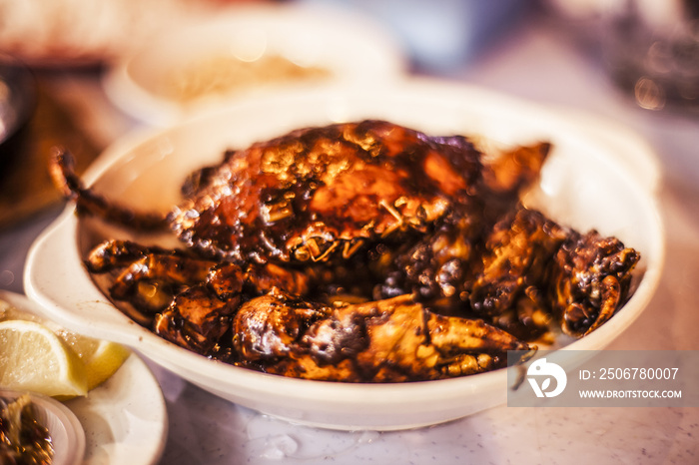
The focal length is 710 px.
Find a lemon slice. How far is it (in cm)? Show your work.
Pixel: (96, 356)
Edges: (56, 331), (117, 369)
Span in pixels = sqrt((117 - 56)^2 + (369 - 331)^2) = 72 px
True span: about 2.8 cm
Distance from the camera = focal length * true span / span in pixels = 710 * 2.8 / 72 = 27.6 cm
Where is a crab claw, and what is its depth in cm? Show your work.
Pixel: (365, 341)
Edges: (236, 333), (529, 349)
Span in pixels = sqrt((529 - 236)^2 + (349 - 333)^2) = 293 px
True span: about 10.5 cm
Distance from the camera = focal length * true span / span in pixels = 710 * 10.5 / 293 = 25.4 cm
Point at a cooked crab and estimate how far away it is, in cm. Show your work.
Pixel: (344, 229)
Edges: (92, 252), (635, 260)
Span in pixels = sqrt((635 - 92)^2 + (260 - 252)^2) = 543 px
True span: about 22.4 cm
Distance from the camera = focal length * true span / span in pixels = 710 * 22.4 / 543 = 29.3 cm
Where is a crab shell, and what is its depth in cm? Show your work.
Pixel: (325, 193)
Edges: (169, 220), (480, 166)
Span in pixels = sqrt((480 - 169)^2 + (220 - 166)^2) = 316 px
True span: about 13.3 cm
Distance from the camera = focal length * true span / span in pixels = 710 * 13.3 / 316 = 29.9 cm
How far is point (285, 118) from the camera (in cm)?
40.5
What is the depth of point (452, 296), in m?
0.289
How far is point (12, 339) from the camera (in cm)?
28.0
